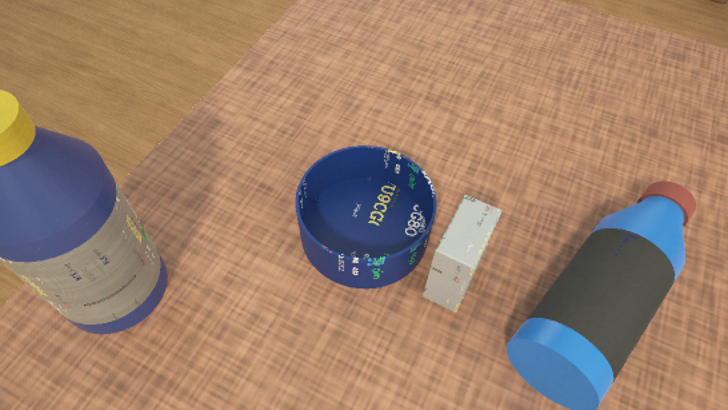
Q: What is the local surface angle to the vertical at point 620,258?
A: 77 deg
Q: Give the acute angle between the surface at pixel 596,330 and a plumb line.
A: 82 deg
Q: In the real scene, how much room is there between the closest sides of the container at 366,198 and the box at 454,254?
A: 1.1 centimeters
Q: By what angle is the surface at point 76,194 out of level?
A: 59 deg
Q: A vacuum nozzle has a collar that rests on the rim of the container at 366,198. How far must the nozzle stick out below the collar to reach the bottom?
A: 3.1 centimeters
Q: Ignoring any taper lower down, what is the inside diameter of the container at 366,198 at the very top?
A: 8.0 centimeters
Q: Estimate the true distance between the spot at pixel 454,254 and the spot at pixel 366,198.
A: 9.9 centimeters
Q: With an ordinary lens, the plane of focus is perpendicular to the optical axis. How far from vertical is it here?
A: 55 deg
